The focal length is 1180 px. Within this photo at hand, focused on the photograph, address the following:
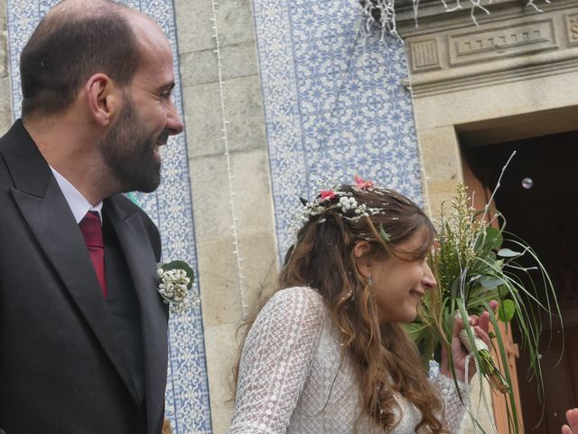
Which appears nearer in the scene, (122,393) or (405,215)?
(122,393)

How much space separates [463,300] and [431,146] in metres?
2.70

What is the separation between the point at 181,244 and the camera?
6.53 m

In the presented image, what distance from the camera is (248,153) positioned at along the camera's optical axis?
652 cm

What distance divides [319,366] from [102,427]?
78cm

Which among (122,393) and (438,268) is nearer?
(122,393)

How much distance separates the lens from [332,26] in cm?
661

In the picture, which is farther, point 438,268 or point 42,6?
point 42,6

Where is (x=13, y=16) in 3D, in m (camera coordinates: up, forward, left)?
(1.22, 7.18, 1.67)

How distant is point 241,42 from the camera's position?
6.69 meters

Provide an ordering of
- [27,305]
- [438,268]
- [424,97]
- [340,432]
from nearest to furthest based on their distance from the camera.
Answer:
1. [27,305]
2. [340,432]
3. [438,268]
4. [424,97]

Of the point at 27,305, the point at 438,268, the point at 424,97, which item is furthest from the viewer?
the point at 424,97

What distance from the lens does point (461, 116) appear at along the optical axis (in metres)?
6.31

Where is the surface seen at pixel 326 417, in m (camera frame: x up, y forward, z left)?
(-0.49, 2.91, -0.09)

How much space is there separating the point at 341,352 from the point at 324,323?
84mm

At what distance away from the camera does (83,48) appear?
2439mm

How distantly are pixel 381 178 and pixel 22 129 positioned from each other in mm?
4052

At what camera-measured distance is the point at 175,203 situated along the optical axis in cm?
661

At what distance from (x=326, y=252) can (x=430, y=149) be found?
3222 mm

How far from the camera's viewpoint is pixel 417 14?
6.35 meters

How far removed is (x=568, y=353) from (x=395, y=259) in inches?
177

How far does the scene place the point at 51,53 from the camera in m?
2.43

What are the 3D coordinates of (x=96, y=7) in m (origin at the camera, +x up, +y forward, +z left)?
(0.44, 2.49, 0.41)
